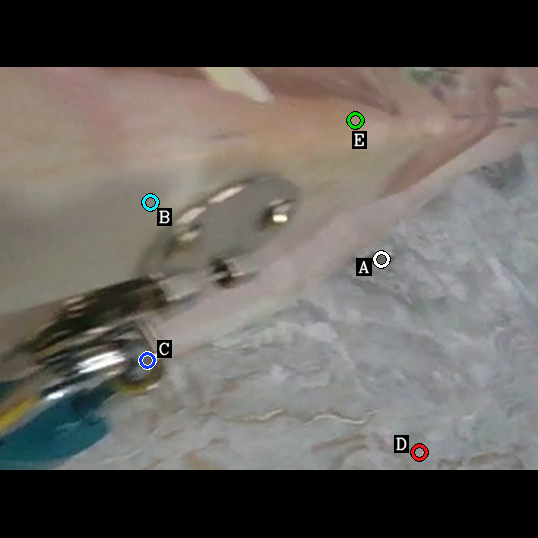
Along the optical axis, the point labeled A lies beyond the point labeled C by 6.8 inches.
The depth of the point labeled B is 2.4 inches.
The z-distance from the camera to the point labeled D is 8.3 inches.
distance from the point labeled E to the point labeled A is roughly 6.9 inches
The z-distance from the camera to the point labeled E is 3.4 inches.
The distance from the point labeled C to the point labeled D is 5.6 inches.
